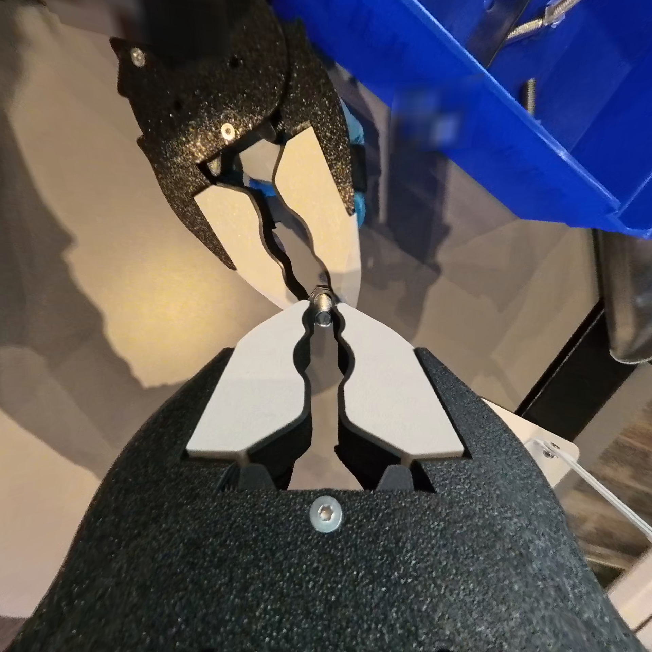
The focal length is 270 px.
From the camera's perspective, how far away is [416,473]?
0.198 feet

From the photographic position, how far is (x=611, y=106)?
22.8 centimetres

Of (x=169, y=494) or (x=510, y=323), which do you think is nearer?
(x=169, y=494)

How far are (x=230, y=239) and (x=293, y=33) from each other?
0.281ft

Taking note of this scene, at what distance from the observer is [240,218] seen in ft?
0.453

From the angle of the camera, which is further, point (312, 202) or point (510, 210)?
point (510, 210)

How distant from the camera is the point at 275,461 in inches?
2.68

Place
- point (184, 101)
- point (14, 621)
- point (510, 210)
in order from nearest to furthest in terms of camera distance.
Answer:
point (184, 101) → point (510, 210) → point (14, 621)

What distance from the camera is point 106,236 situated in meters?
0.220

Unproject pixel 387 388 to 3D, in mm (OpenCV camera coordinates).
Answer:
(18, 18, 79)

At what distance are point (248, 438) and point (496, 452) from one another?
0.189ft

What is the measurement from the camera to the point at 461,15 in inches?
7.90

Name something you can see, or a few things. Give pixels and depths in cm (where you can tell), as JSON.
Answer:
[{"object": "blue bin", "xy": [476, 123]}, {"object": "bolt", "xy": [323, 315], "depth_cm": 13.5}, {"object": "nut", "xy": [320, 292], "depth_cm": 15.7}]

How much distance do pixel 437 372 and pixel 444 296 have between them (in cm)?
21.5

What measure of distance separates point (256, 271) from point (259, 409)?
96 mm

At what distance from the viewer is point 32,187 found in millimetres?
203

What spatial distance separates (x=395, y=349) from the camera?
0.094 m

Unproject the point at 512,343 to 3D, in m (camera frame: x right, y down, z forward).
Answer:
(0.210, 0.020, 0.307)
